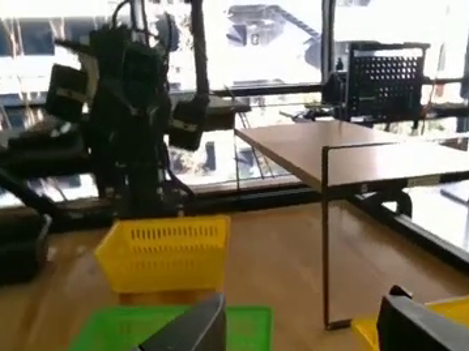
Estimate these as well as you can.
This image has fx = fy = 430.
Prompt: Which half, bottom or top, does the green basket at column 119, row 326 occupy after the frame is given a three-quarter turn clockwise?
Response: bottom

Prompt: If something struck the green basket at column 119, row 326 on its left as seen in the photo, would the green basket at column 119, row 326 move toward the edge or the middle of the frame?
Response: the middle

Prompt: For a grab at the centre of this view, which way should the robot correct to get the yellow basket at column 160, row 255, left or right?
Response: left

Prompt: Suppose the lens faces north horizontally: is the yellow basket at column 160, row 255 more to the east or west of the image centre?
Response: west

